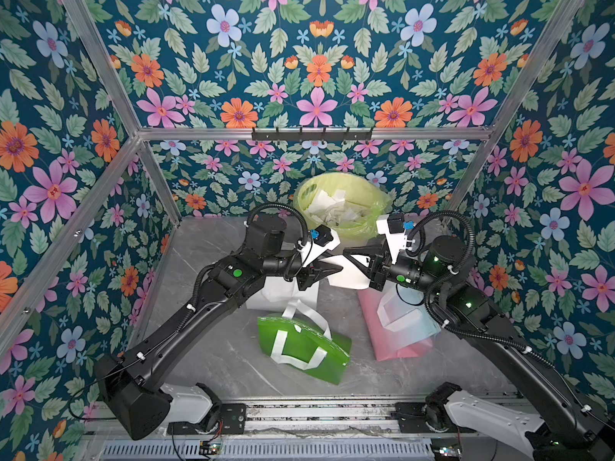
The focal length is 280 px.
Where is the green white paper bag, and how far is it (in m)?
(300, 338), 0.690 m
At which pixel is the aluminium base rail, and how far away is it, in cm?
(344, 419), 76.2 cm
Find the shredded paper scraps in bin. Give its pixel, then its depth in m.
(335, 210), 1.023 m
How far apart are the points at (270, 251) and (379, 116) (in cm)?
65.9
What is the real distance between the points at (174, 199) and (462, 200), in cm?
119.9
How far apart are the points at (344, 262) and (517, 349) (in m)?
0.318
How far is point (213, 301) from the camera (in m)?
0.464
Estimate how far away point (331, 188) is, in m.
0.991
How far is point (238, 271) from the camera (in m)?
0.502
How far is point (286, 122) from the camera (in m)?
0.934
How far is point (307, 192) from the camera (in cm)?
94.0
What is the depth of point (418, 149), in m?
1.021
